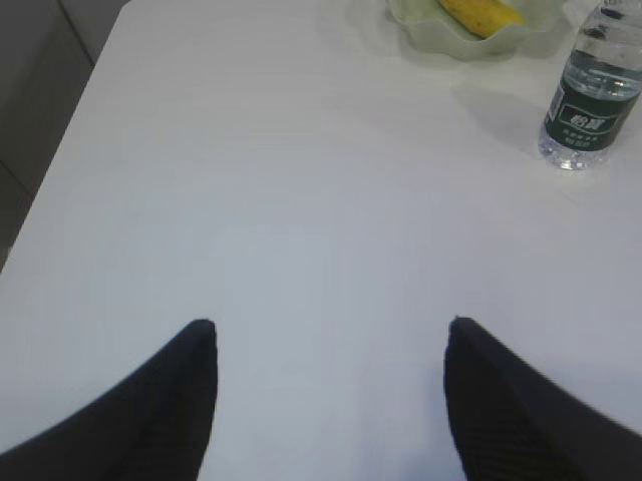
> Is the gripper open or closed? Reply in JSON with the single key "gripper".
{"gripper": "open"}
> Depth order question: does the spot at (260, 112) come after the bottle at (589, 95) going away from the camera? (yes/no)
Yes.
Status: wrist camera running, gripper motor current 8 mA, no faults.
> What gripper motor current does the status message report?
The gripper motor current is 8 mA.
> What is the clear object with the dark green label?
A plastic water bottle
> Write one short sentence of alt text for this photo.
A gripper's two dark fingers reach over a mostly empty white table with a bottle and a bowl at the far side.
